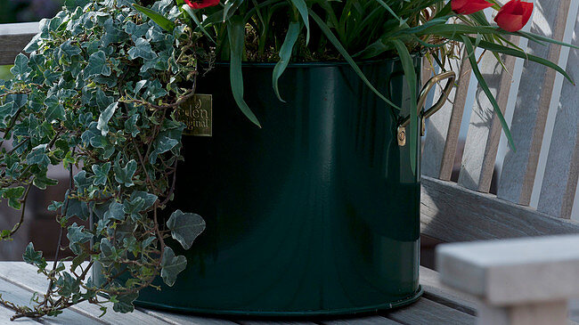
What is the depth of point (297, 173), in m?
3.684
